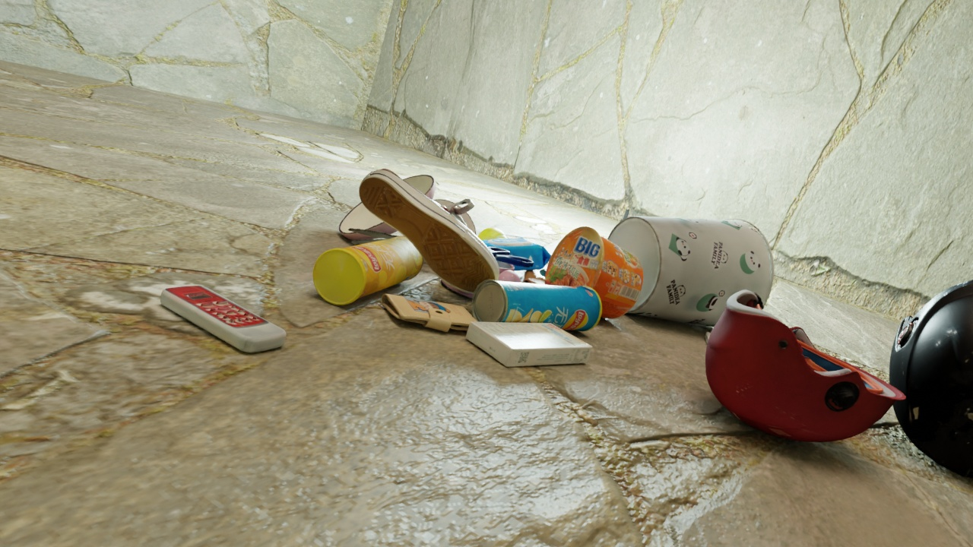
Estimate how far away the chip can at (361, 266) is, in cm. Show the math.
Opposite edges: (315, 287), (414, 245)
Actual size across the view ~ 14.8 cm
Size in pixels = sqrt((414 - 315)**2 + (287 - 245)**2) = 108 px
Focal length ~ 700 px
Depth = focal length * actual size / size in pixels = 700 * 14.8 / 108 = 95.9 cm
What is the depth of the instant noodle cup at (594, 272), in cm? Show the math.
Opposite edges: (555, 247), (637, 297)
Actual size across the view ~ 16.5 cm
Size in pixels = sqrt((637 - 555)**2 + (297 - 247)**2) = 96 px
Depth = focal length * actual size / size in pixels = 700 * 16.5 / 96 = 120.3 cm
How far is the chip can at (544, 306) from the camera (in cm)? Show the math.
Opposite edges: (472, 301), (601, 310)
Actual size across the view ~ 18.9 cm
Size in pixels = sqrt((601 - 472)**2 + (310 - 301)**2) = 129 px
Depth = focal length * actual size / size in pixels = 700 * 18.9 / 129 = 102.6 cm
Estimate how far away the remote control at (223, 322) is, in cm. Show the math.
Opposite edges: (167, 288), (277, 348)
Actual size across the view ~ 12.6 cm
Size in pixels = sqrt((277 - 167)**2 + (348 - 288)**2) = 125 px
Depth = focal length * actual size / size in pixels = 700 * 12.6 / 125 = 70.6 cm
